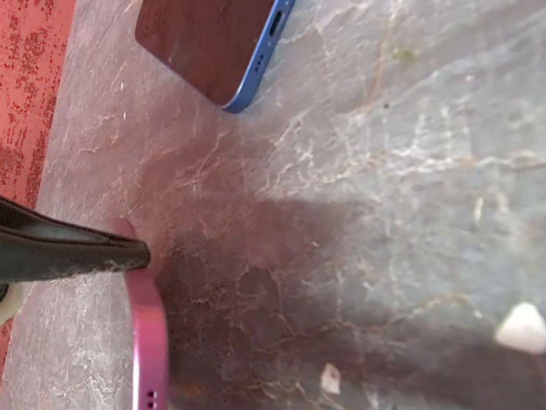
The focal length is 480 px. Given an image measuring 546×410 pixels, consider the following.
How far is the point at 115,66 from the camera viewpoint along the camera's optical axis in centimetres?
35.1

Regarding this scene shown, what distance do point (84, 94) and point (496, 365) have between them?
39.2cm

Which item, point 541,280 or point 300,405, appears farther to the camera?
point 300,405

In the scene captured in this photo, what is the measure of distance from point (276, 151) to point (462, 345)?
0.284 ft

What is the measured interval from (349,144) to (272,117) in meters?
0.041

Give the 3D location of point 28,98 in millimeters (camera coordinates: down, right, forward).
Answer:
(-124, -298, 544)

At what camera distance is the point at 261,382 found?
154mm

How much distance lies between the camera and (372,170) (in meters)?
0.140

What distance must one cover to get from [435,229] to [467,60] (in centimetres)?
3.7

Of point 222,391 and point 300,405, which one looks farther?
point 222,391

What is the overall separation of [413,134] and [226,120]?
9.2 cm

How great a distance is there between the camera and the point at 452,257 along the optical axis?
0.386 feet

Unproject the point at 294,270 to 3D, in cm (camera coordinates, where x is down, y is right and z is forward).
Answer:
(1.9, 0.5, 15.4)

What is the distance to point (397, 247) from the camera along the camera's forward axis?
0.128 m

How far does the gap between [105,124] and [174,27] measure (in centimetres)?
12.6

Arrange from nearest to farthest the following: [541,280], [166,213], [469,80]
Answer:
[541,280]
[469,80]
[166,213]

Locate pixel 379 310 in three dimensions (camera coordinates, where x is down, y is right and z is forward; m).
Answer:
(0.024, 0.025, 0.128)

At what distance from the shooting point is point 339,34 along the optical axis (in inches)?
6.39

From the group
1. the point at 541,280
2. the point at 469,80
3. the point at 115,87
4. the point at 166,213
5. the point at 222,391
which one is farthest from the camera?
the point at 115,87

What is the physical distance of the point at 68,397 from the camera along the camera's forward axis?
0.292 m

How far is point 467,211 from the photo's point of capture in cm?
11.7

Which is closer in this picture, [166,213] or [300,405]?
[300,405]

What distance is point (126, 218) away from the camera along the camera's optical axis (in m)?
0.272
